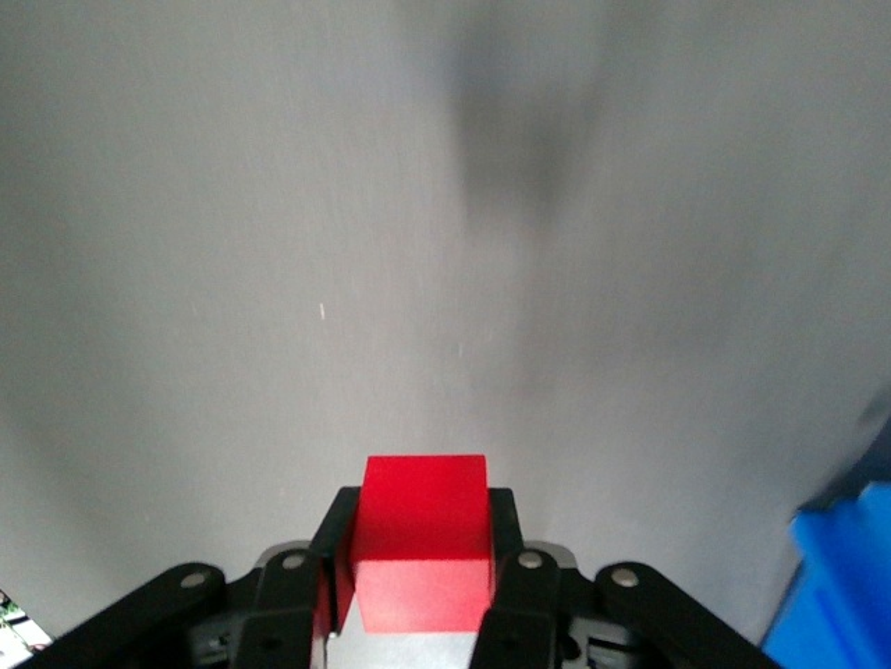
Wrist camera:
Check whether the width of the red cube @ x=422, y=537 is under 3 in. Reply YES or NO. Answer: YES
